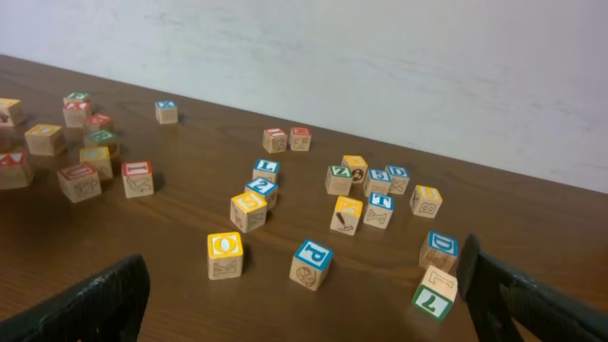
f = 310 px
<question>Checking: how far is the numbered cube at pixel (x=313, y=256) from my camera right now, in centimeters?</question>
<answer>28.3</answer>
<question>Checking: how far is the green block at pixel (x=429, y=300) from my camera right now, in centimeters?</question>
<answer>28.4</answer>
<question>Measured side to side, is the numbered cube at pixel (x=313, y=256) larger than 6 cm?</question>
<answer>No.</answer>
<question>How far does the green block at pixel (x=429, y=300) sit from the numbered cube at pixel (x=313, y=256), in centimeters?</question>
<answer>11.5</answer>
